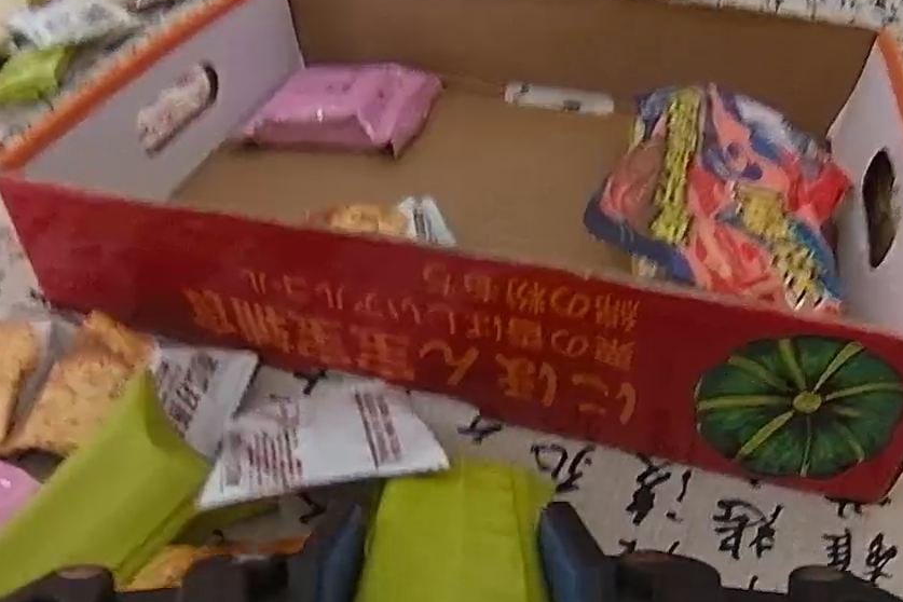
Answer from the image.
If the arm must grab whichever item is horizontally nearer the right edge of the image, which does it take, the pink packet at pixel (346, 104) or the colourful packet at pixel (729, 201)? the colourful packet
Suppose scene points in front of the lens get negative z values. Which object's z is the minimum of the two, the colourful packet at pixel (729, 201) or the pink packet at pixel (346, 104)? the pink packet
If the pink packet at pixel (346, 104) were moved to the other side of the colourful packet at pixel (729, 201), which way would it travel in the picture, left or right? right
